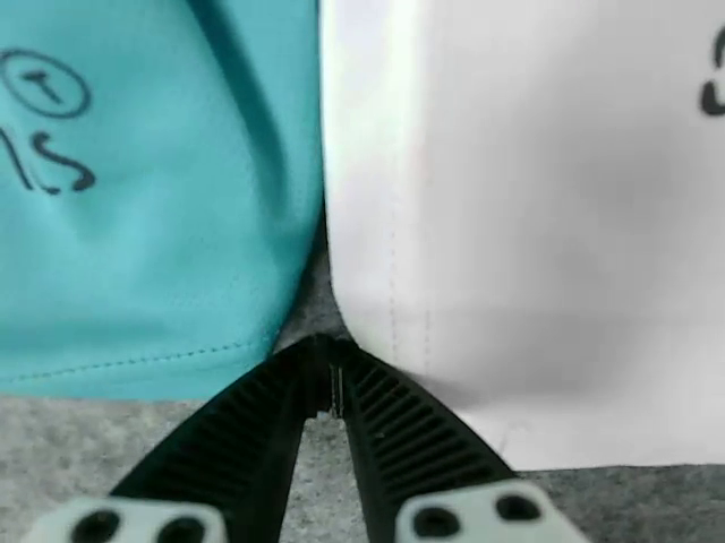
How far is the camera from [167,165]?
0.307 feet

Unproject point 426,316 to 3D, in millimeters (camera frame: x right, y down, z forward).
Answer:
(17, 12, 115)

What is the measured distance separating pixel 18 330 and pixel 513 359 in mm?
111

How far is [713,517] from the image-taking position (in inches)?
5.73

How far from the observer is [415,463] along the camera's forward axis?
8.8cm

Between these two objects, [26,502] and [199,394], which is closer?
[199,394]

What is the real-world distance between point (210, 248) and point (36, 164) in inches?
1.30

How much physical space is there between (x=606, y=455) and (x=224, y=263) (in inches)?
4.14

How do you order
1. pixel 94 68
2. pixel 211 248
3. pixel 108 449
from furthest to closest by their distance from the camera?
pixel 108 449
pixel 211 248
pixel 94 68

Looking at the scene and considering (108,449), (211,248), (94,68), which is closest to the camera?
(94,68)

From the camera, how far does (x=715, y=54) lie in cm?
9.1

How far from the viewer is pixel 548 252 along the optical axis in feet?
0.36

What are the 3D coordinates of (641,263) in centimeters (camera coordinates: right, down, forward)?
(6.3, 0.0, 11.2)

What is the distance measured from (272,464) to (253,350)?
0.03 metres

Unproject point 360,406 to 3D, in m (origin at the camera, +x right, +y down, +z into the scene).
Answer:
(0.002, 0.028, 0.103)

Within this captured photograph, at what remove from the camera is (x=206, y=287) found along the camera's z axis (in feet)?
0.35

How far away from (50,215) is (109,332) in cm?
2.8

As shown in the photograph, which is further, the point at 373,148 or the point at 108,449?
the point at 108,449

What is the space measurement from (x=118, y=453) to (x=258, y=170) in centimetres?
9.3

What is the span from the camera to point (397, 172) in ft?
0.33

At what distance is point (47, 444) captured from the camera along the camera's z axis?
0.451ft

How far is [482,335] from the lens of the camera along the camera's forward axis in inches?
4.65

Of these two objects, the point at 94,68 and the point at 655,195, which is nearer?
the point at 94,68
